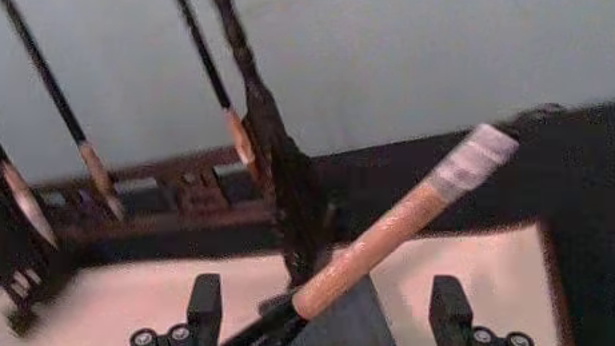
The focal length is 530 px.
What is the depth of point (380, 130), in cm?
51.5
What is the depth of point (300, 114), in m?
0.533
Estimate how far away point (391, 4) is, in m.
0.457
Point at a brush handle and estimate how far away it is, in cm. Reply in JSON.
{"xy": [487, 147], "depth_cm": 19.2}
